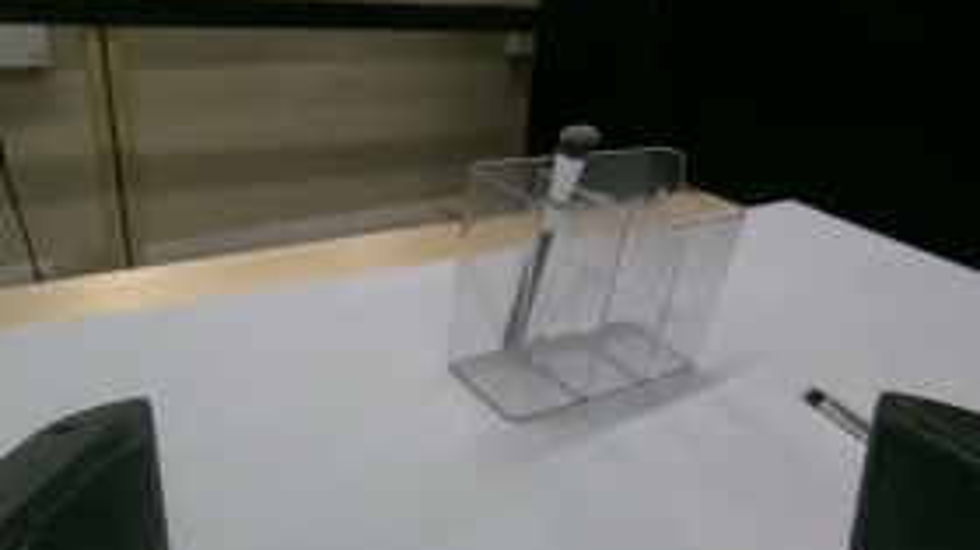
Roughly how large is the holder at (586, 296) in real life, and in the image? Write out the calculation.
Real size ≈ 12.0 cm
Edges: (585, 397), (609, 153)
Size in the image = sqrt((609 - 585)^2 + (397 - 153)^2) = 245 px
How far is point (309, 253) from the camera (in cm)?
53.1
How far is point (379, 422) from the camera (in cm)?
33.2
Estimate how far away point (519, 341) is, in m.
0.321
